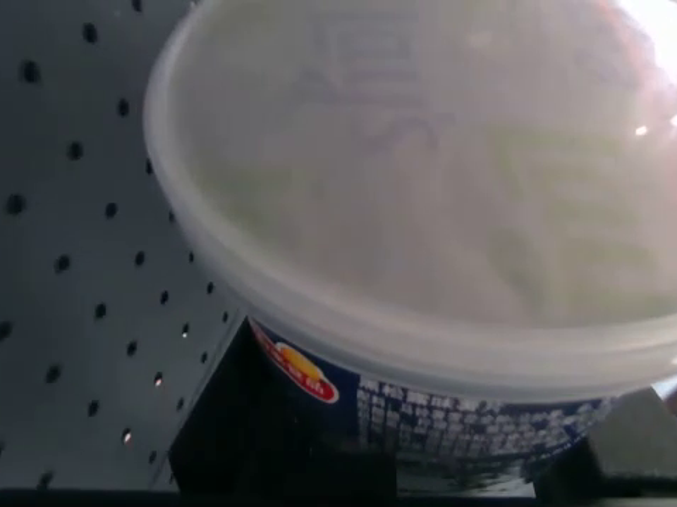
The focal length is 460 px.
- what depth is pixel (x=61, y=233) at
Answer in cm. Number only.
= 15.0
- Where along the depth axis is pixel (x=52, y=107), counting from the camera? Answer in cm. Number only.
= 14.4
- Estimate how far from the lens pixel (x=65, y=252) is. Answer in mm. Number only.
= 152
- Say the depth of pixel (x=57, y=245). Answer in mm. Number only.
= 149
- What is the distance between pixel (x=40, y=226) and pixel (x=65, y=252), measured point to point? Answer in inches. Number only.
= 0.5
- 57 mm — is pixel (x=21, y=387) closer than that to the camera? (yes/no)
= no
